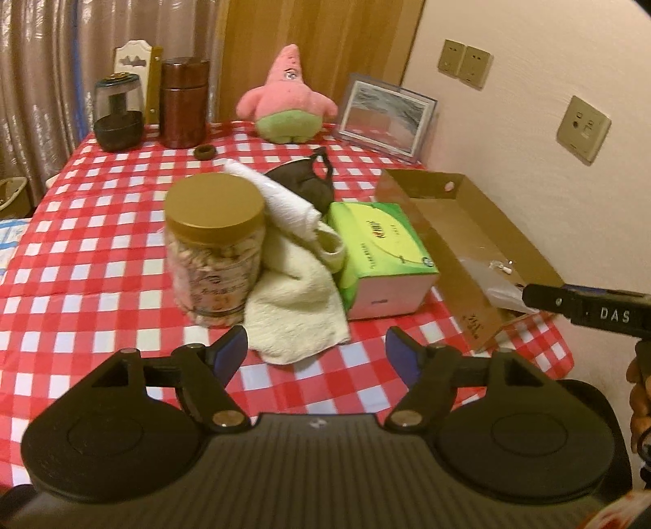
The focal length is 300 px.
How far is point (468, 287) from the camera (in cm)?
33.6
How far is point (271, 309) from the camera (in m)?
0.29
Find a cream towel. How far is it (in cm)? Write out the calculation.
Pixel: (295, 316)
Endpoints: (267, 232), (305, 357)
Apparent span = √((305 − 267)² + (357 − 232)²) = 131 px
Real span ≈ 13.5 cm
Distance = focal length × real span / apparent span = 300 × 13.5 / 131 = 30.9 cm
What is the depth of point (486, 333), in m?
0.31
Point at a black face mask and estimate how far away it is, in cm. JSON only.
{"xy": [297, 175], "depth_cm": 33.2}
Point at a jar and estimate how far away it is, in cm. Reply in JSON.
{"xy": [213, 212], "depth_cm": 23.9}
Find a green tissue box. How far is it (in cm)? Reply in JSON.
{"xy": [387, 274], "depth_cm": 29.2}
